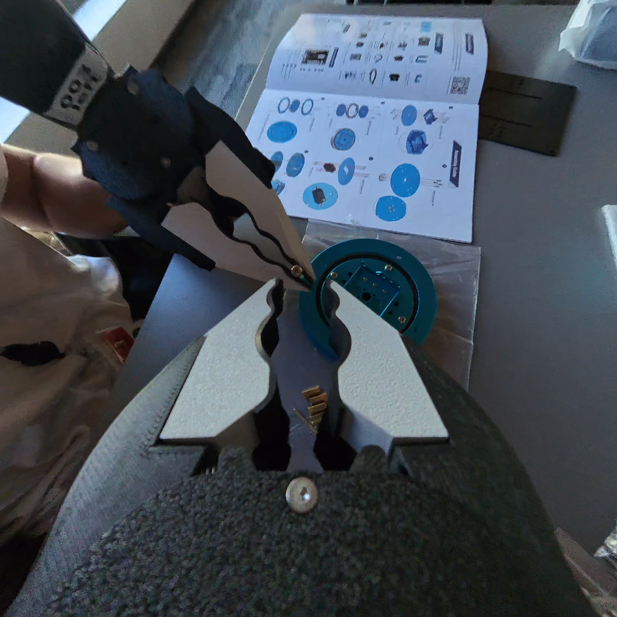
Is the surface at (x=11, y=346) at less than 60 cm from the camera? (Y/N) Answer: Y
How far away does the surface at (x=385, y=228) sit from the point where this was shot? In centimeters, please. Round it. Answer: approx. 29 cm
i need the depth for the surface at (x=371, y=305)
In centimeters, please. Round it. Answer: approx. 23 cm
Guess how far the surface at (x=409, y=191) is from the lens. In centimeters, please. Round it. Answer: approx. 30 cm
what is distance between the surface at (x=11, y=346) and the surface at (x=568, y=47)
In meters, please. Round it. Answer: approx. 0.75 m
